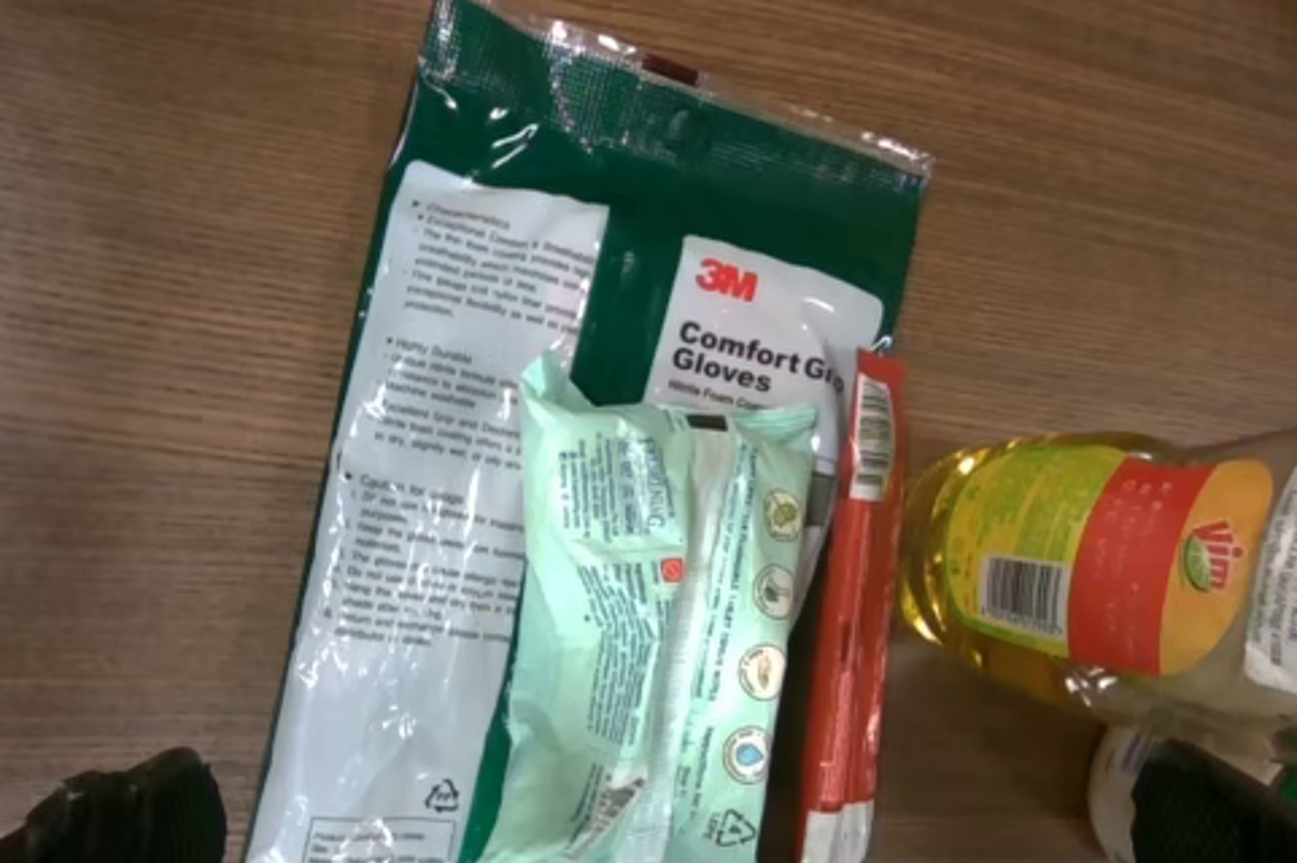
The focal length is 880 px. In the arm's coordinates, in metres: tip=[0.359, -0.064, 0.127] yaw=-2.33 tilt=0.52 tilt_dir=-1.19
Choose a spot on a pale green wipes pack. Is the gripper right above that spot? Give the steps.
Pale green wipes pack: pixel (653, 648)
Where the gripper would land: (569, 641)
Offset right in the picture ~ 0.017 m
Offset up in the picture ~ 0.000 m
Picture right, in the arm's axes = (cos(yaw), sin(yaw)) = (cos(-2.33), sin(-2.33)) = (-0.688, -0.725)
Picture up, in the arm's axes = (-sin(yaw), cos(yaw)) = (0.725, -0.688)
Move = offset right * picture right + offset up * picture up = 0.017 * (-0.688, -0.725) + 0.000 * (0.725, -0.688) = (-0.012, -0.012) m
Target = tip + move = (0.359, -0.064) + (-0.012, -0.012) = (0.347, -0.076) m
Length of the move = sqrt((-0.012)**2 + (-0.012)**2) = 0.017 m
Lined up (within 0.02 m)? 0.017 < 0.02, so yes
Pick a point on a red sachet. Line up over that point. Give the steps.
Red sachet: pixel (853, 621)
Where the gripper would land: (569, 641)
Offset right in the picture ~ 0.076 m
Offset up in the picture ~ -0.001 m
Picture right, in the arm's axes = (cos(yaw), sin(yaw)) = (cos(-2.33), sin(-2.33)) = (-0.688, -0.725)
Picture up, in the arm's axes = (-sin(yaw), cos(yaw)) = (0.725, -0.688)
Move = offset right * picture right + offset up * picture up = 0.076 * (-0.688, -0.725) + (-0.001) * (0.725, -0.688) = (-0.053, -0.054) m
Target = tip + move = (0.359, -0.064) + (-0.053, -0.054) = (0.306, -0.118) m
Length of the move = sqrt((-0.053)**2 + (-0.054)**2) = 0.076 m
Lined up before the move (within 0.02 m)? 0.076 >= 0.02, so no
